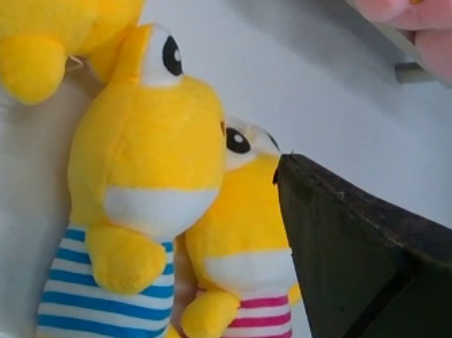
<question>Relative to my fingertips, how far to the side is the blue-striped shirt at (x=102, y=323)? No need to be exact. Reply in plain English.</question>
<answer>It's 0.02 metres to the left.</answer>
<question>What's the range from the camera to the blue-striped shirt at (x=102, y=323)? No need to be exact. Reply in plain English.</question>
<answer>Around 0.27 metres.</answer>
